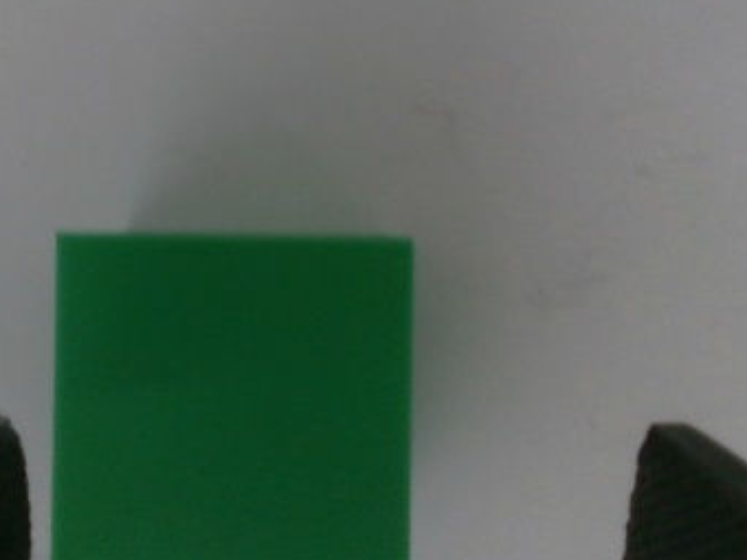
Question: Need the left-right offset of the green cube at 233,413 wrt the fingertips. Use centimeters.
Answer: Left: 1.2 cm

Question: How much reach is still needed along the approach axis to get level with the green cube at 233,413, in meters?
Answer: Approx. 0.022 m

